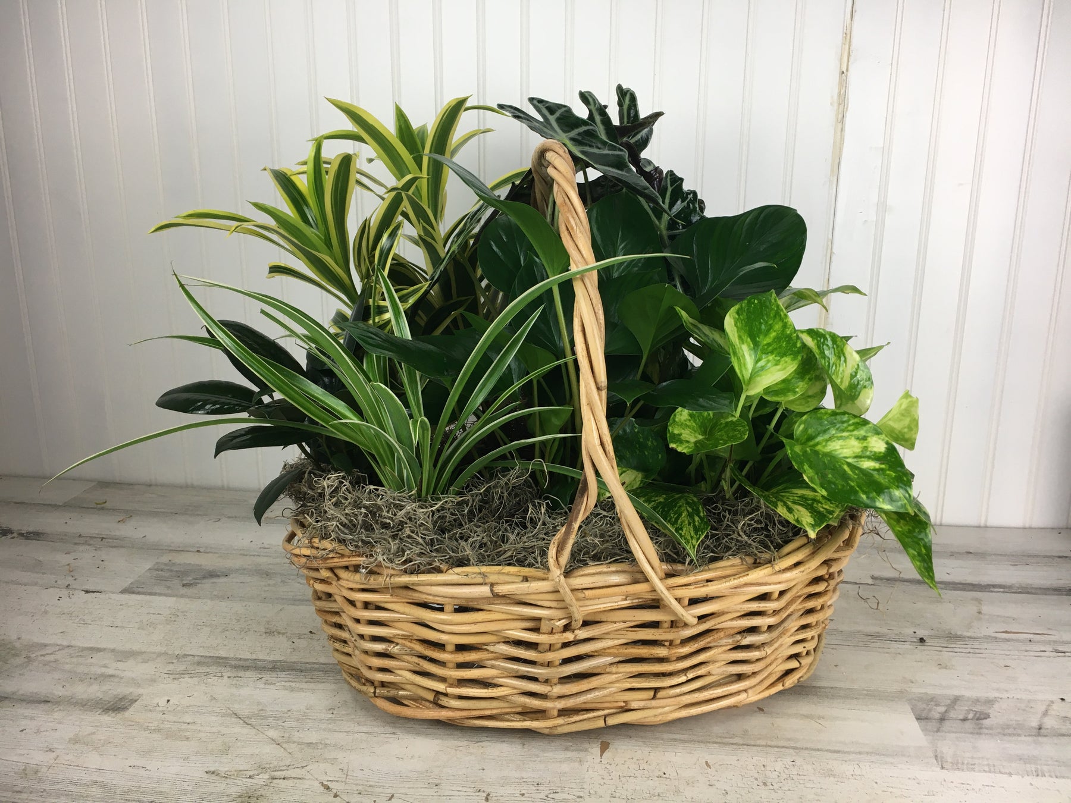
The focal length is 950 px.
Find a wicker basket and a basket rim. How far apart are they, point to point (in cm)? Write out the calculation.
Wicker basket: pixel (578, 611), depth ≈ 63.1 cm
Basket rim: pixel (673, 570), depth ≈ 64.7 cm
Offset across the image ≈ 6.9 cm
Depth offset = 64.7 - 63.1 = 1.6 cm
Distance = √(offset across the image² + depth offset²) = √(6.9² + 1.6²) = 7.1 cm
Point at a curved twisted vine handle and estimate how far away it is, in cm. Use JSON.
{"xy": [592, 383], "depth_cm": 57.8}
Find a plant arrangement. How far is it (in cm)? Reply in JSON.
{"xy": [504, 336], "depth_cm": 69.6}
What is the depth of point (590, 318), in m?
0.580
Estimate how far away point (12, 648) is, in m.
0.823
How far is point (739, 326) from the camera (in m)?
0.623
